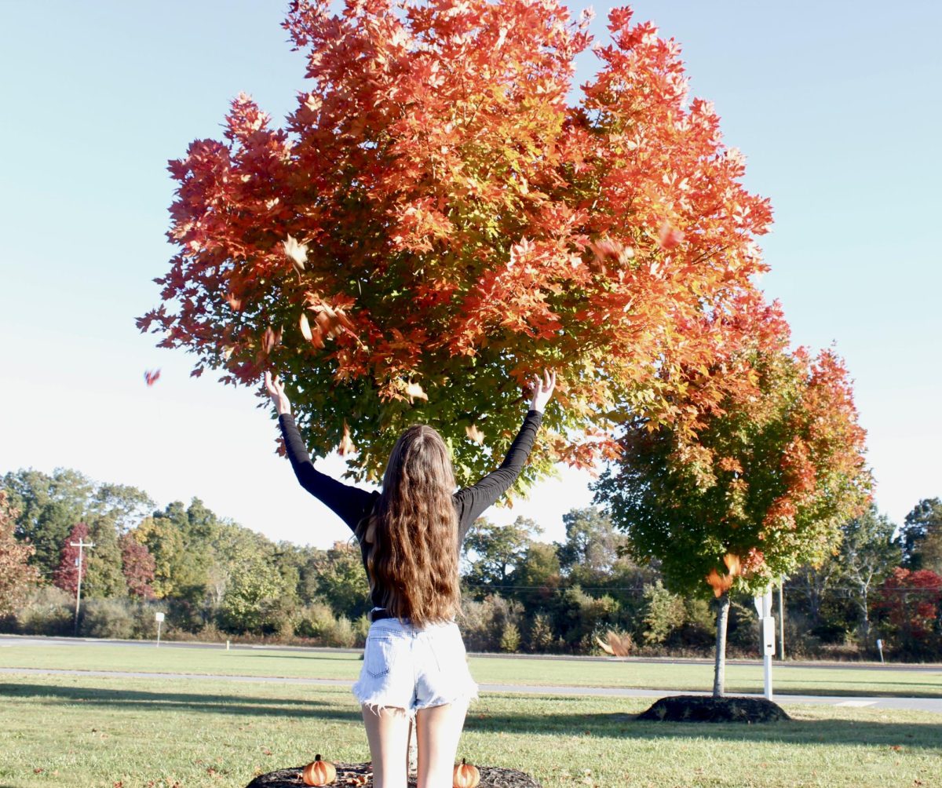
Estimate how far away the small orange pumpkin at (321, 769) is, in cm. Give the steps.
Edge pixels: (301, 774), (336, 773)
Physical size ≈ 21.9 cm
Size in the image = sqrt((336 - 301)^2 + (774 - 773)^2) = 35 px
Focal length ≈ 950 px
Distance = focal length * physical size / size in the image = 950 * 21.9 / 35 = 594.4 cm
